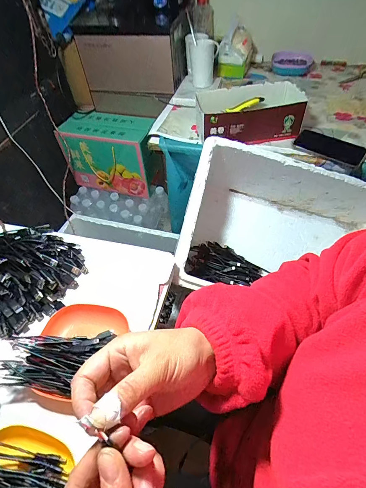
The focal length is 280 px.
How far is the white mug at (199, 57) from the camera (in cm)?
91.8
